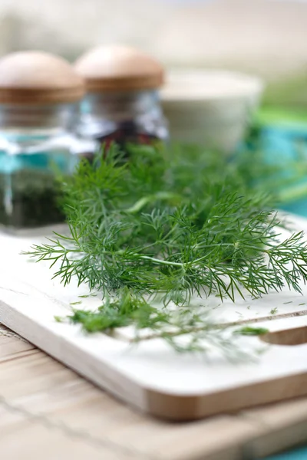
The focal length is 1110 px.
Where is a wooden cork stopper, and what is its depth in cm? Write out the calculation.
Pixel: (119, 70)
Edge pixels: (74, 66), (163, 73)
Span in the image = √((163 - 74)² + (73 - 66)²) = 89 px
True span ≈ 5.6 cm
Depth = focal length × true span / span in the image = 1110 × 5.6 / 89 = 69.8 cm
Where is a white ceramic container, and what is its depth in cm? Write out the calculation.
Pixel: (210, 106)
Edge pixels: (162, 105), (256, 106)
Span in the image = √((256 - 162)² + (106 - 105)²) = 94 px
True span ≈ 6.8 cm
Depth = focal length × true span / span in the image = 1110 × 6.8 / 94 = 80.3 cm
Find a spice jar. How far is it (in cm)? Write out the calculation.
Pixel: (121, 96)
Edge pixels: (105, 46), (136, 142)
Span in the image = √((136 - 105)² + (142 - 46)²) = 101 px
True span ≈ 6.5 cm
Depth = focal length × true span / span in the image = 1110 × 6.5 / 101 = 71.4 cm
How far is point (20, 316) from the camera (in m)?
0.528
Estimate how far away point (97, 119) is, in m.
0.716
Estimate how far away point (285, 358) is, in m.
0.484
